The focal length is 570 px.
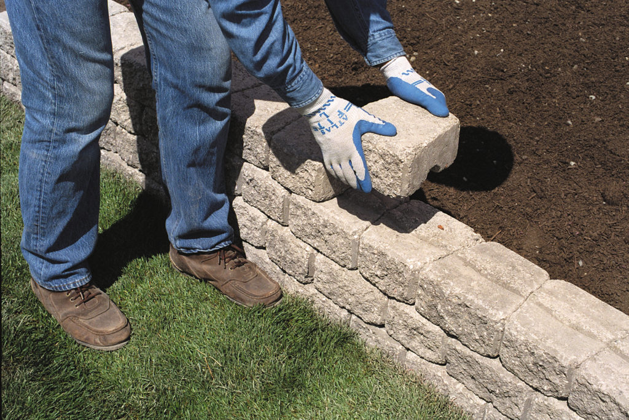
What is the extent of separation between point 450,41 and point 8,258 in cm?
289

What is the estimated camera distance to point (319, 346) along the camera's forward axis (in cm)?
260

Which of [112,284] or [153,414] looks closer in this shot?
[153,414]

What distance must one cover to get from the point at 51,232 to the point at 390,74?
168 centimetres

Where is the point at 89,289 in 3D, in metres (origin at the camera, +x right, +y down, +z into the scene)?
(-1.08, 0.38, 2.73)

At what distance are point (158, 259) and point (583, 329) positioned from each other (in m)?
2.04

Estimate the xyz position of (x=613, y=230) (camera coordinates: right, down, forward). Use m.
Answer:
(1.44, 0.10, 2.73)

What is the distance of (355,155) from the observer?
2297mm

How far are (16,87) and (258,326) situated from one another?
2.75 meters

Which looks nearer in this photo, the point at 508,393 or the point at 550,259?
the point at 508,393

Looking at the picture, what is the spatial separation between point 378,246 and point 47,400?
1.48m

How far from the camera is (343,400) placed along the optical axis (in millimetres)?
2371

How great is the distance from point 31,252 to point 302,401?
1.38 m

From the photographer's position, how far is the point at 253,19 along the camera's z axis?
2.01m

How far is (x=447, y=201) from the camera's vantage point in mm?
3053

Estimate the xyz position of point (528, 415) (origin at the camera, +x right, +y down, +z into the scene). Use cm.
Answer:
(82, 78, 217)

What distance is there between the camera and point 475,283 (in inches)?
87.5

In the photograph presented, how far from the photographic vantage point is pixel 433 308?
2.31 m

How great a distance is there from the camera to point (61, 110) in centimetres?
225

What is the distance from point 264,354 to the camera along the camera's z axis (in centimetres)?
254

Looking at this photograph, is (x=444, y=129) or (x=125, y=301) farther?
(x=125, y=301)
